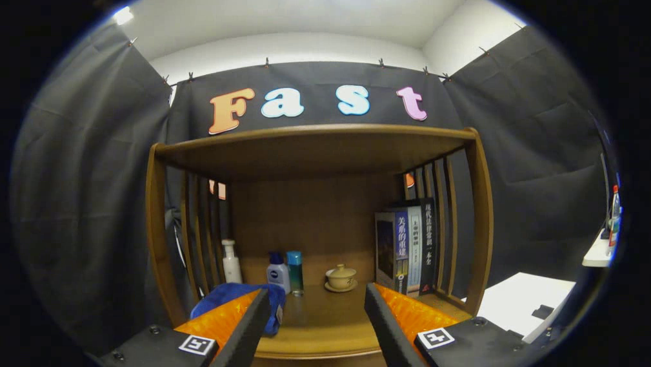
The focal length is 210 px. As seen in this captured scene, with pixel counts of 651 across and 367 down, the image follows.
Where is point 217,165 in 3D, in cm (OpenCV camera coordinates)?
(-22.6, -4.8, 40.2)

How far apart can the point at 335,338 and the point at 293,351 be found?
0.085 metres

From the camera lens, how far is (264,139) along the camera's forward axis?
0.294m

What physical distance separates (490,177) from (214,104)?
5.944 feet

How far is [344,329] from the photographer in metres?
0.317

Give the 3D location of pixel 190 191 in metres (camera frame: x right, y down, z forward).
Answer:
(-0.310, 0.013, 0.414)

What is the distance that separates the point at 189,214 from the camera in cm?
36.5

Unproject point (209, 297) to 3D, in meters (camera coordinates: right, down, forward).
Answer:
(-0.244, 0.268, 0.331)

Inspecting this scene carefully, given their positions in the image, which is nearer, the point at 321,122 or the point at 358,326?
the point at 358,326

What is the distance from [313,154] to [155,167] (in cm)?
29.3

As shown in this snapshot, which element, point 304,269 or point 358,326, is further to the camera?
point 304,269

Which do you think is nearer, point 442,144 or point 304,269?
point 442,144

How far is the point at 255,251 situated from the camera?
60.3 centimetres

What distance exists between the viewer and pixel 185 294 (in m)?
0.854

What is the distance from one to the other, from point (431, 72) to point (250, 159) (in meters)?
1.986

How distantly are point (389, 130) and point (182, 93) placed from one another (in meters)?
1.531

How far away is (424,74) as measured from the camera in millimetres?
1396

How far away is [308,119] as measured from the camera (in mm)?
1141

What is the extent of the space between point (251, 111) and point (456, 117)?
1422 millimetres

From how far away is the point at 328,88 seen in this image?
123.6 centimetres

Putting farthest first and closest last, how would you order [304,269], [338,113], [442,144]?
1. [338,113]
2. [304,269]
3. [442,144]

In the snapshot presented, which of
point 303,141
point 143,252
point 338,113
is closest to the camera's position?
point 303,141

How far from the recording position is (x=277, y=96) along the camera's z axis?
3.892 feet
